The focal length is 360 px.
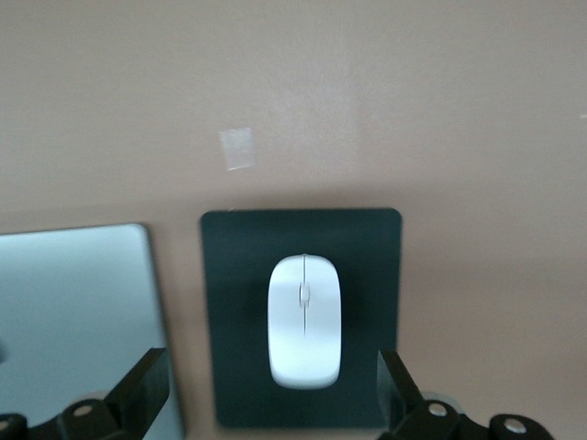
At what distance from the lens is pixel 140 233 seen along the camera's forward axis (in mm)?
287

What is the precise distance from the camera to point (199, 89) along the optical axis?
0.27 metres

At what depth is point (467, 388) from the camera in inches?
12.57

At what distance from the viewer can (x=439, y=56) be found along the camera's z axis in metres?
0.26

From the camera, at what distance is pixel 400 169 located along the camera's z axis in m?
0.28

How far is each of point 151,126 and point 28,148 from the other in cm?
10.3

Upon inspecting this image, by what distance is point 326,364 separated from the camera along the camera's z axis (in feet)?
1.00

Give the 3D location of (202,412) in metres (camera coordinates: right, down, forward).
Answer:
(-0.088, 0.177, 0.331)

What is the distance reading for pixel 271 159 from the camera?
280mm

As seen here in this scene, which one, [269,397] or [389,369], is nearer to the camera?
[389,369]

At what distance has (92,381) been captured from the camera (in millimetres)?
316

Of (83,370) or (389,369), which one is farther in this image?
(83,370)

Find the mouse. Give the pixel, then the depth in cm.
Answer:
(304, 321), 29.2 cm

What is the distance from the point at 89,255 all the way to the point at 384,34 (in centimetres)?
28.9

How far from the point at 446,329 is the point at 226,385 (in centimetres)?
20.3

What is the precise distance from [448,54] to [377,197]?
0.12 m

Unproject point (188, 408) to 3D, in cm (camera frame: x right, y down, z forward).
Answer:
(-10.1, 17.2, 33.0)

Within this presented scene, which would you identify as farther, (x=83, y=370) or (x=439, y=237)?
(x=83, y=370)
